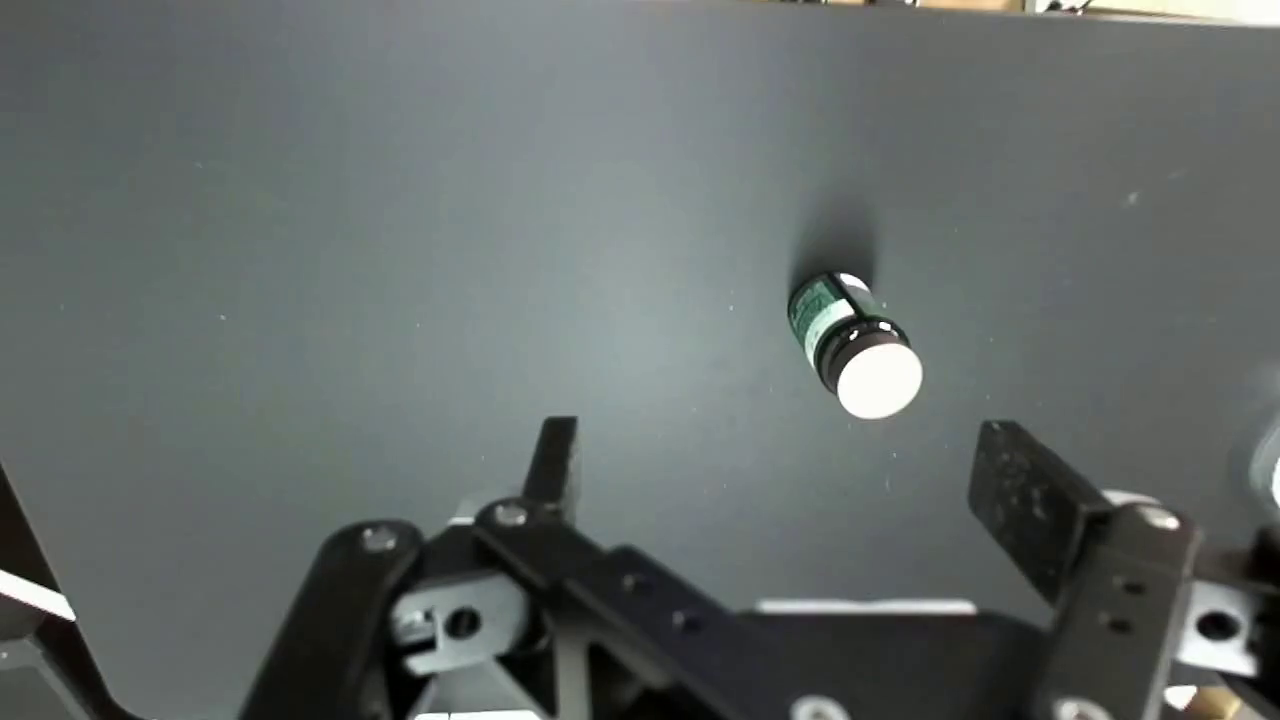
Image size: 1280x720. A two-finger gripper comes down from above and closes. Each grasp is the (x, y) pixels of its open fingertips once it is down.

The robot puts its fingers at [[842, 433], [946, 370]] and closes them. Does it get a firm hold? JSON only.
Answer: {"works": false, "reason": "misses"}

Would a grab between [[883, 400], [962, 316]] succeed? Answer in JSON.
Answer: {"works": false, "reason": "slips"}

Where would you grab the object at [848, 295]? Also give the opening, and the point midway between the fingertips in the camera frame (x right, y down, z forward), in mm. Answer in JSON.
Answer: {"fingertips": [[810, 390], [917, 324]], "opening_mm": 82, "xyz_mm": [146, -4, 493]}

